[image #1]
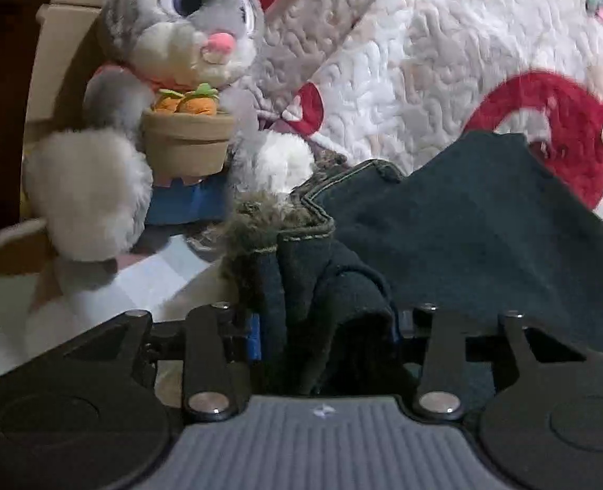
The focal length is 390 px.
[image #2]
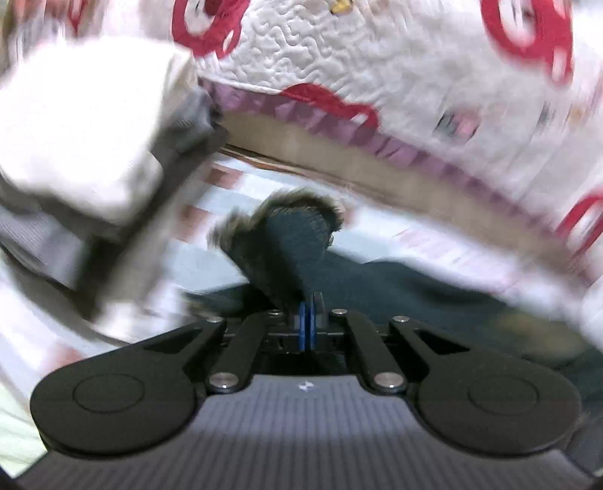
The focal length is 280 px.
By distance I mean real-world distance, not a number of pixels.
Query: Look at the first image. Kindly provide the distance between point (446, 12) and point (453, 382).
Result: Looks like 19.4 inches.
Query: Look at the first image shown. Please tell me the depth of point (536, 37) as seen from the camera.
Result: I'd estimate 14.9 inches.
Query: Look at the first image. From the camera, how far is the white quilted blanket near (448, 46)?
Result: The camera is 16.5 inches from the white quilted blanket near (448, 46).
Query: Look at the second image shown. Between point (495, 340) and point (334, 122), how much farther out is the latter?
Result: 6.6 inches, approximately.
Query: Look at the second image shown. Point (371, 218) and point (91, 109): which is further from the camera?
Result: Point (371, 218) is farther.
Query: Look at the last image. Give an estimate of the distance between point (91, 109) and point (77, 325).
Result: About 9.6 inches.
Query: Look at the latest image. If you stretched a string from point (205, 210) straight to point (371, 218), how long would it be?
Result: ~11.5 inches
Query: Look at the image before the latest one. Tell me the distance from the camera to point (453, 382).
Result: Roughly 2.7 inches.
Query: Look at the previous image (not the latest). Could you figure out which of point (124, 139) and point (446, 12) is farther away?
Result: Point (446, 12) is further away.
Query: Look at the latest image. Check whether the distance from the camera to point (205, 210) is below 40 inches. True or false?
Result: true
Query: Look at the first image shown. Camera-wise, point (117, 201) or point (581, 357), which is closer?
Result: point (581, 357)
